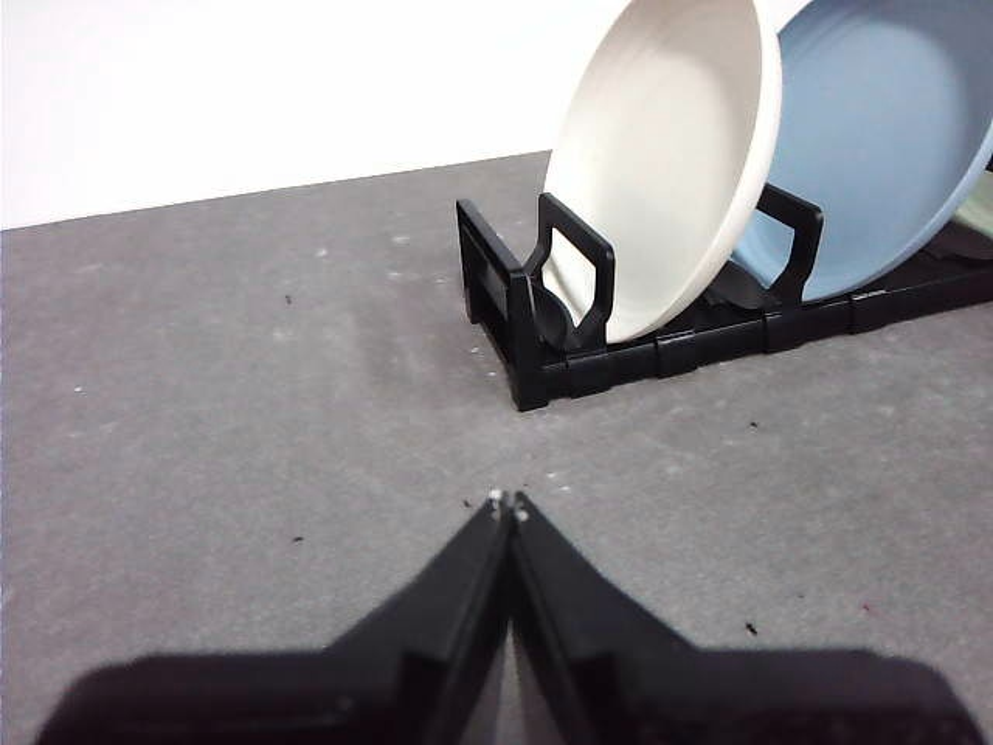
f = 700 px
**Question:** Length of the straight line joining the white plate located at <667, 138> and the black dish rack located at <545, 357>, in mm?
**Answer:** approximately 144 millimetres

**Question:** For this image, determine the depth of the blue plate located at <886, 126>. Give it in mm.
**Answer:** approximately 403 millimetres

